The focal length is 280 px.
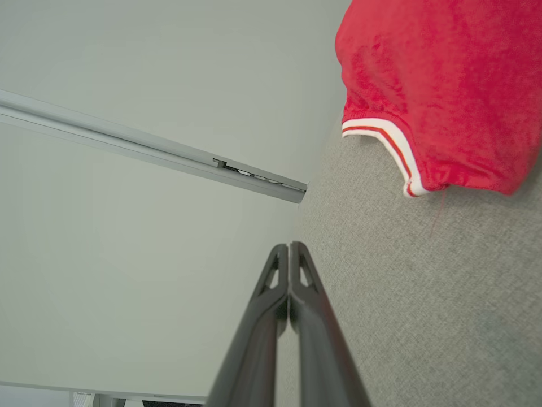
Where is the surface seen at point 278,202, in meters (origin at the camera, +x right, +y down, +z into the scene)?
(0.021, -0.002, 0.777)

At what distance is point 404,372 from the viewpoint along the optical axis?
0.165 m

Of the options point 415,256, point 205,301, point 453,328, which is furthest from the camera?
point 205,301

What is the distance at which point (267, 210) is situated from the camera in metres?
0.786

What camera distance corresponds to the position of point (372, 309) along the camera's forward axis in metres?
0.216

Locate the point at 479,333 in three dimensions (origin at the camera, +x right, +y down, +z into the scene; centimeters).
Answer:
(10.7, 6.6, 13.0)

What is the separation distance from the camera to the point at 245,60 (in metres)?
0.652

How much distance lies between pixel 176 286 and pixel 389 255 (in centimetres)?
72.6

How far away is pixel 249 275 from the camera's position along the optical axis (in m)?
0.850

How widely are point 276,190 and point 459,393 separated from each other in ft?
2.155

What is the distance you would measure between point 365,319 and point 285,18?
0.640m

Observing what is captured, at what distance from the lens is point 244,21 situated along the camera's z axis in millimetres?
625

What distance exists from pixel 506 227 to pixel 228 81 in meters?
0.641

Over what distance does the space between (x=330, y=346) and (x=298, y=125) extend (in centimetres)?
69.2

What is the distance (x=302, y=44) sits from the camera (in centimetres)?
64.5

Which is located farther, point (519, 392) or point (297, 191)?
point (297, 191)

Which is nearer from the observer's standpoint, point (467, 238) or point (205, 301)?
point (467, 238)

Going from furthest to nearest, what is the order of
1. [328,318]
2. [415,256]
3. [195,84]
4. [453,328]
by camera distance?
[195,84]
[415,256]
[453,328]
[328,318]

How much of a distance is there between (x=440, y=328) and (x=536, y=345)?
1.98 inches

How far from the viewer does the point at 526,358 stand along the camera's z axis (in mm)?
108

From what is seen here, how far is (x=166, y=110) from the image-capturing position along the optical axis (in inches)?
26.72

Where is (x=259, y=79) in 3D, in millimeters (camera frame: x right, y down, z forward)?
(-25, -283, 667)
